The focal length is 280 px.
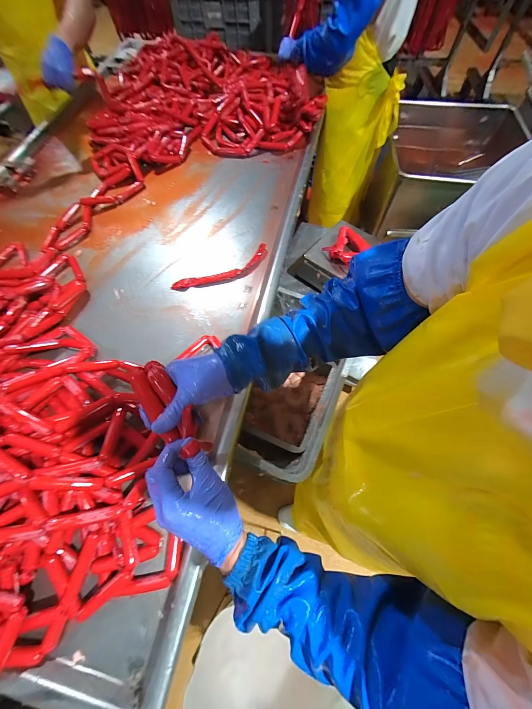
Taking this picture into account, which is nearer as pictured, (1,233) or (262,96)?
(1,233)

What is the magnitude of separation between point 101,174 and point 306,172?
769 mm

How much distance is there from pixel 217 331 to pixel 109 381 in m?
0.30

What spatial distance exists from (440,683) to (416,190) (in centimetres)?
155.2

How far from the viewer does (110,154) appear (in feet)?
3.61

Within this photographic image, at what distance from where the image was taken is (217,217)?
93.1cm

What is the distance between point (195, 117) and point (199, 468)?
1.35 meters

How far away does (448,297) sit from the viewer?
0.926 feet

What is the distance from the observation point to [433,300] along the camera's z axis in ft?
0.98

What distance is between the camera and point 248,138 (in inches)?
42.03

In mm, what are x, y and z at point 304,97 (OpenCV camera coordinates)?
(143, -956, 1023)

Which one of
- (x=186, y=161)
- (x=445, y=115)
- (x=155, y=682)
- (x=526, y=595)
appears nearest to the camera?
(x=526, y=595)

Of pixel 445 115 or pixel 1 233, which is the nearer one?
pixel 1 233

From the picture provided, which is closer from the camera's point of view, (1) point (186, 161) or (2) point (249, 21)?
(1) point (186, 161)

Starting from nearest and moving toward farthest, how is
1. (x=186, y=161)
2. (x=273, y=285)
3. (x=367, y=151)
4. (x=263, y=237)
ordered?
1. (x=273, y=285)
2. (x=263, y=237)
3. (x=186, y=161)
4. (x=367, y=151)

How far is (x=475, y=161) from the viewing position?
168.7 cm

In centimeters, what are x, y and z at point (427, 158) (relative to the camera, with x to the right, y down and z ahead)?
(101.5, -123.1, 172.9)

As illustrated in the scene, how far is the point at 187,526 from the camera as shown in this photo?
308 millimetres

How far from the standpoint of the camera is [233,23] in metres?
1.58

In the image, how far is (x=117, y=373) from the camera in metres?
0.67

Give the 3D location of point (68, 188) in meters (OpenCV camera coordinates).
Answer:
(-0.748, -0.629, 1.041)

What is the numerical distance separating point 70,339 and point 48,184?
2.550 ft

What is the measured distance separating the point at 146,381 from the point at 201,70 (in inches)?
64.63
